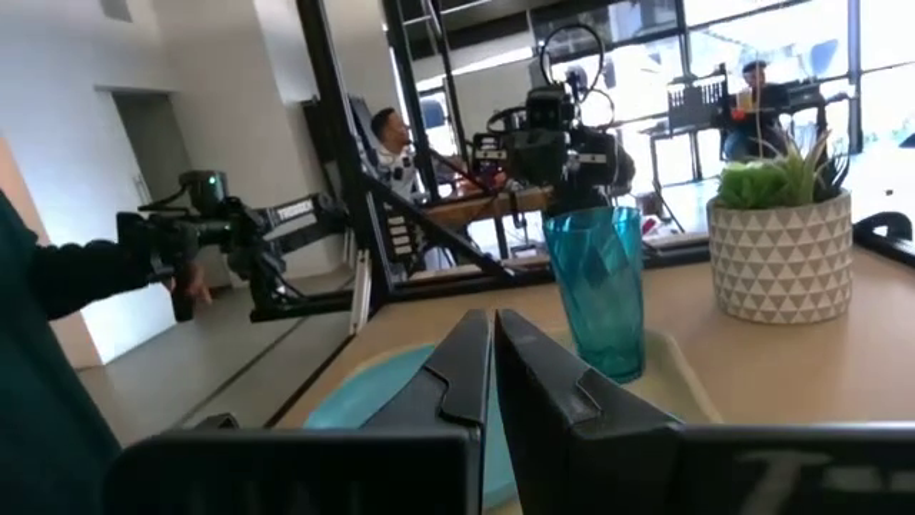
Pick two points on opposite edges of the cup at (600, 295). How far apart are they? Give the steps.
Physical size ≈ 7.3 cm
Edge pixels: (562, 296), (641, 294)
Apparent size = √((641 - 562)² + (296 - 294)²) = 79 px
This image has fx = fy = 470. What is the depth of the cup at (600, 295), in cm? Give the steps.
Distance from the camera = focal length × physical size / apparent size = 470 × 7.3 / 79 = 43.4 cm
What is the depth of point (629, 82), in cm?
392.8
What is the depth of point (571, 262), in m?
0.440
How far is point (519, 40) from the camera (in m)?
3.843
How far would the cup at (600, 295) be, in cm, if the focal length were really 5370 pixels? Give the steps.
Distance from the camera = focal length × physical size / apparent size = 5370 × 7.3 / 79 = 496.2 cm
